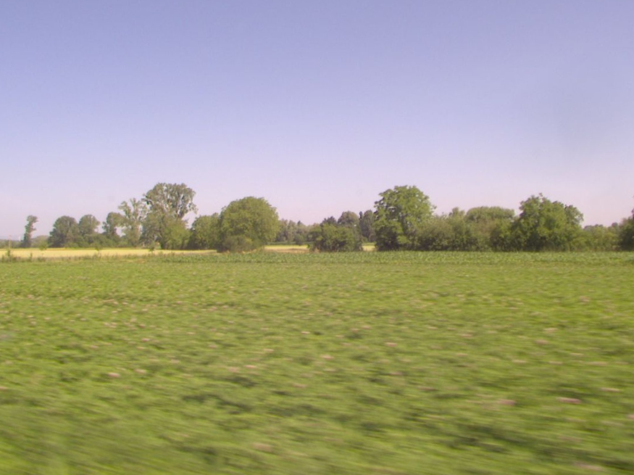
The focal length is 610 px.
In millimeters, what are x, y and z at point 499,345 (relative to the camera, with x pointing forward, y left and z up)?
(10415, -3116, -1787)

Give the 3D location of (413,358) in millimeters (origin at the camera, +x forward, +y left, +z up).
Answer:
(9029, -1443, -1730)

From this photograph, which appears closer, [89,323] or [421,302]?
[89,323]

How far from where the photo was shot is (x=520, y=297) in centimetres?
2157

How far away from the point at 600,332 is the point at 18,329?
12.1m

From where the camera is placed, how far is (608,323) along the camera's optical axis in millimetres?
14447

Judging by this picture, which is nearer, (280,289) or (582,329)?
(582,329)

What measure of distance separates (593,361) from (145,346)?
6938 mm

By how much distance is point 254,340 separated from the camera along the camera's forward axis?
37.0ft

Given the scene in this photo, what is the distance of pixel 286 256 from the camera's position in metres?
76.9

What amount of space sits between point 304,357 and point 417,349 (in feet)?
5.98

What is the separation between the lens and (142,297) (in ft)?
72.8

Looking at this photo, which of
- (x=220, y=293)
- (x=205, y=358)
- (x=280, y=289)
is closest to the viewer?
(x=205, y=358)

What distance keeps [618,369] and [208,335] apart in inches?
261

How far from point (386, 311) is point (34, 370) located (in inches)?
418

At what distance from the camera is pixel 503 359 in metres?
10.1

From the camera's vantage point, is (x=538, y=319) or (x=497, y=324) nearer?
(x=497, y=324)

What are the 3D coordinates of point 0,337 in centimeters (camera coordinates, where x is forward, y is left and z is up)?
(1035, 546, -166)

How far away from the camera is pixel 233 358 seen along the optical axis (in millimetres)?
9185

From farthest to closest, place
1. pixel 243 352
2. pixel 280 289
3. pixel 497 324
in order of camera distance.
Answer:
pixel 280 289, pixel 497 324, pixel 243 352

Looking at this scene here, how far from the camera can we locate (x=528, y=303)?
1977 cm

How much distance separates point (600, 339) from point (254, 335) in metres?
7.32

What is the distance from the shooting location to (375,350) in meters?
9.85
